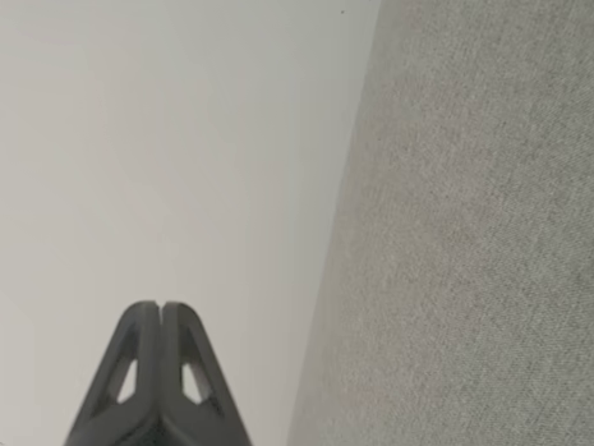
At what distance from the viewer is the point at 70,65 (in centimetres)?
56.1

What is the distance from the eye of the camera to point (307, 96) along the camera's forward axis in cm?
63.0

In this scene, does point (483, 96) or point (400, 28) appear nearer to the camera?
point (483, 96)

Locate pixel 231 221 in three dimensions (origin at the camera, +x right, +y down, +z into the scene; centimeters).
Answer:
(-6.8, -0.1, 66.5)

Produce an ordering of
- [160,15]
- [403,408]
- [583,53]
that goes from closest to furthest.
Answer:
1. [583,53]
2. [403,408]
3. [160,15]

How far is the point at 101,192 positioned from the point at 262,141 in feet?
0.559

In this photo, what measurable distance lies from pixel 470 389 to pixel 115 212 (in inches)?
18.04

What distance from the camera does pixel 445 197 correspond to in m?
0.271

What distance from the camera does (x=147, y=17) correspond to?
1.842 ft

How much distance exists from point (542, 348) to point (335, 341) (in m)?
0.199

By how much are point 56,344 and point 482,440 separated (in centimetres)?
55.1

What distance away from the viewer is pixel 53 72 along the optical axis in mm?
559

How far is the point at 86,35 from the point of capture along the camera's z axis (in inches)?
21.78

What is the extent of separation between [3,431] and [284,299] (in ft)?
1.234

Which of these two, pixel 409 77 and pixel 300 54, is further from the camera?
pixel 300 54

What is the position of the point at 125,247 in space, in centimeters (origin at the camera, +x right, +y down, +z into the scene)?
(-17.8, 2.7, 64.9)

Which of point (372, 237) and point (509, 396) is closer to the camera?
point (509, 396)

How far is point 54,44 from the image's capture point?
1.797ft

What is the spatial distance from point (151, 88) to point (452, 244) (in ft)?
1.320

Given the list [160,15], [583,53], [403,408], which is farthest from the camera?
[160,15]

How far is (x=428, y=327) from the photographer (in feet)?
0.924

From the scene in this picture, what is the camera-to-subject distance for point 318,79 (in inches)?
24.65

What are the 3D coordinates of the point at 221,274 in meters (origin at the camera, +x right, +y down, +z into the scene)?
(-0.079, 0.055, 0.675)
